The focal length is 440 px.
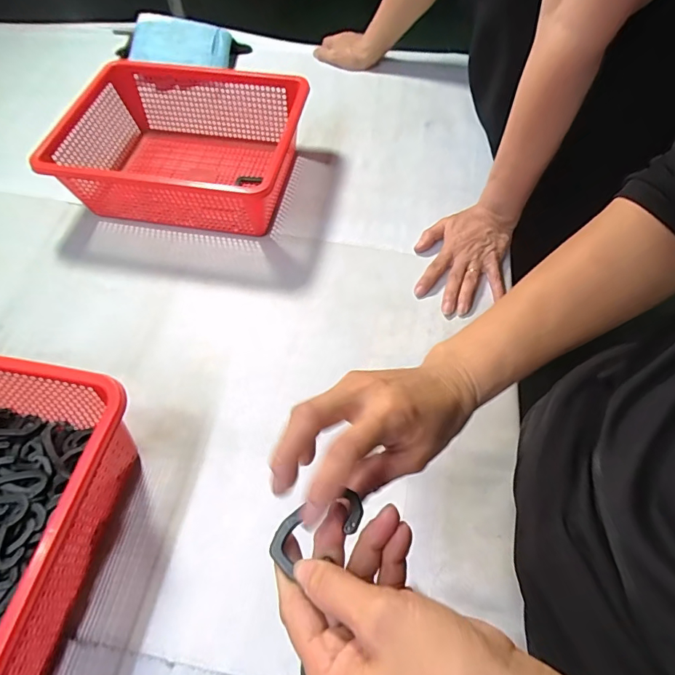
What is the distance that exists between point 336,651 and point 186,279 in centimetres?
47.4

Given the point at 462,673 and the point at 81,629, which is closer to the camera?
the point at 462,673

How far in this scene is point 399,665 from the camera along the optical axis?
165 mm

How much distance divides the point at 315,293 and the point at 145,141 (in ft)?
1.33

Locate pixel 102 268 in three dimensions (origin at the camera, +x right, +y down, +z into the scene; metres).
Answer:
(-0.311, -0.091, 0.586)

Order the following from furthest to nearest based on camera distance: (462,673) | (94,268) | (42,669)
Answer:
1. (94,268)
2. (42,669)
3. (462,673)

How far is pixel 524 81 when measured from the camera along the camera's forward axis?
45.2cm

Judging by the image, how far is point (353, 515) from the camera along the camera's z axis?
233 mm

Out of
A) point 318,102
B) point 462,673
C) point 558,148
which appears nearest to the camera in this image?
point 462,673

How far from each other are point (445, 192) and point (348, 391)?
1.633ft

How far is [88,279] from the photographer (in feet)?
1.89

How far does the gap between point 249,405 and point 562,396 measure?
1.009 feet

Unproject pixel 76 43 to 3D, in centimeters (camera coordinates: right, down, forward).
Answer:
(-52.1, -58.7, 88.0)

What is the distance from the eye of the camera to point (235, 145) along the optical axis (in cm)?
70.6

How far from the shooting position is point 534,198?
530 millimetres

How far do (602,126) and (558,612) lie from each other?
0.45 metres

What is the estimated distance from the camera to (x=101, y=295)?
1.856 ft

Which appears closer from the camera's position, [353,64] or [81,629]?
[81,629]

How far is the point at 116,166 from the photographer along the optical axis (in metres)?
0.68

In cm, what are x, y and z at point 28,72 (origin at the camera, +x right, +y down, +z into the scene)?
(-58.1, -49.8, 82.8)

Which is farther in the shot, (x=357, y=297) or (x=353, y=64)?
(x=353, y=64)

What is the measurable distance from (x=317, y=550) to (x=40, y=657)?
11.41 inches

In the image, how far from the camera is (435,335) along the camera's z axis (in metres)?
0.52
